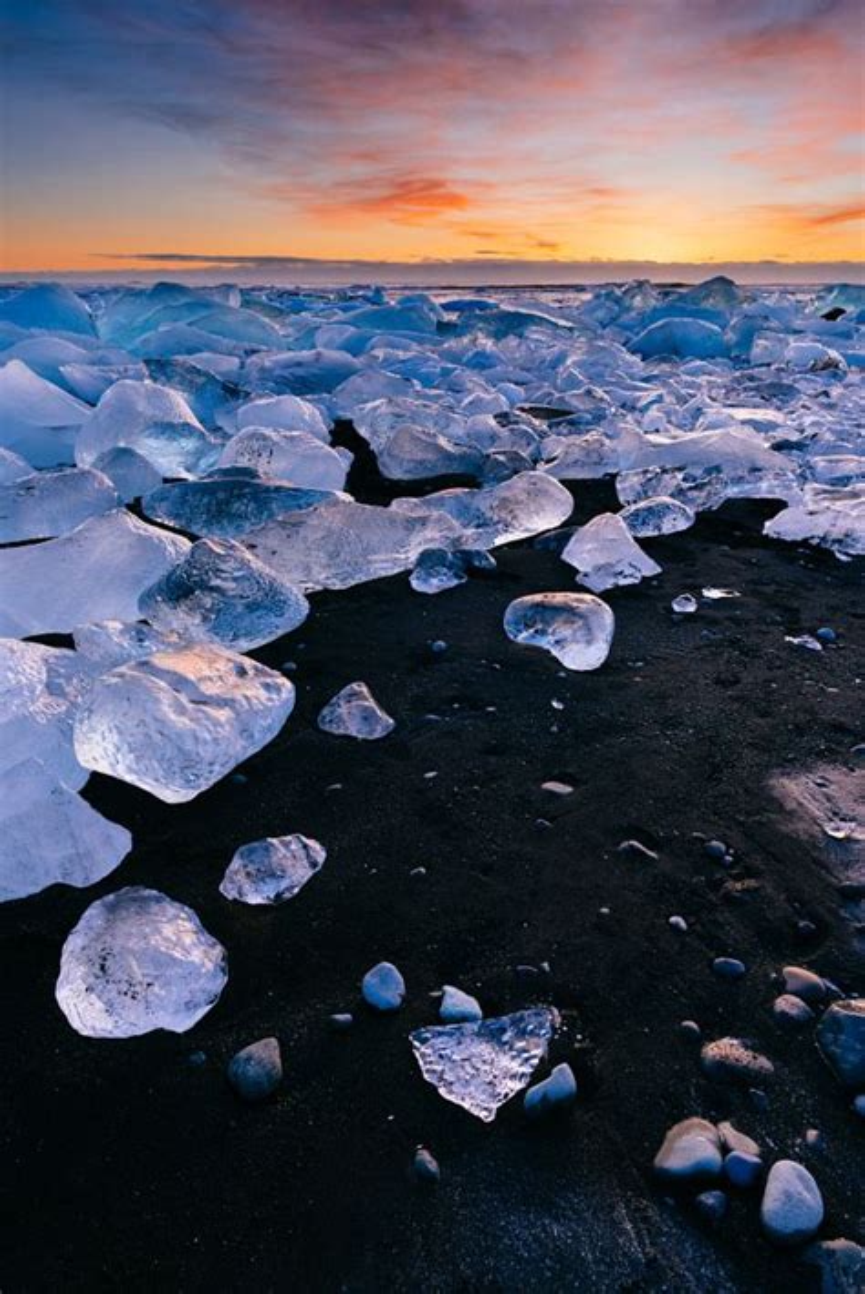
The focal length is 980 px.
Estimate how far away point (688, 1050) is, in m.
1.09
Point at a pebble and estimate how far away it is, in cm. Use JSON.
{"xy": [791, 1203], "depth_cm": 93.0}
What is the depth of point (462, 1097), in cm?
104.2
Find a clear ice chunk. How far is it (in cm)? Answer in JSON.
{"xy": [179, 720], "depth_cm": 145.7}
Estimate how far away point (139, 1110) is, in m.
1.03
